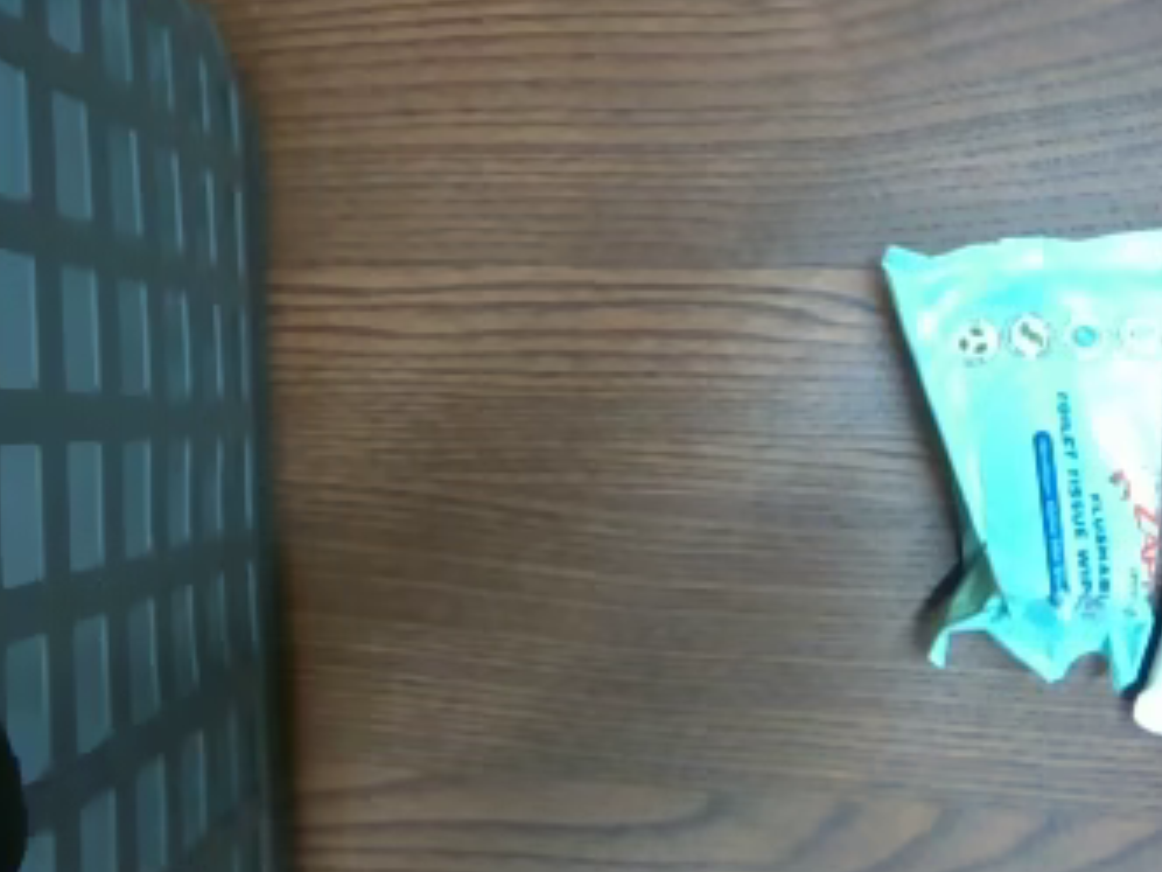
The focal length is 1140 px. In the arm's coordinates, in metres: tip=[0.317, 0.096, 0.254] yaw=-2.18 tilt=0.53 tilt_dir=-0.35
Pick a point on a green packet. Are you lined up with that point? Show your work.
Green packet: at (1034, 316)
Spot straight below the gripper: (720, 537)
Error right in the picture ≈ 0.088 m
Error up in the picture ≈ 0.065 m
Picture right, in the arm's axes = (cos(yaw), sin(yaw)) = (cos(-2.18), sin(-2.18)) = (-0.572, -0.820)
Picture up, in the arm's axes = (-sin(yaw), cos(yaw)) = (0.820, -0.572)
Move = error right · picture right + error up · picture up = 0.088 · (-0.572, -0.820) + 0.065 · (0.820, -0.572) = (0.003, -0.109) m
Goal = tip + move = (0.317, 0.096) + (0.003, -0.109) = (0.320, -0.013) m
Distance to move = √(0.003² + (-0.109)²) = 0.109 m
Lined up (within 0.02 m)? 0.109 ≥ 0.02, so no
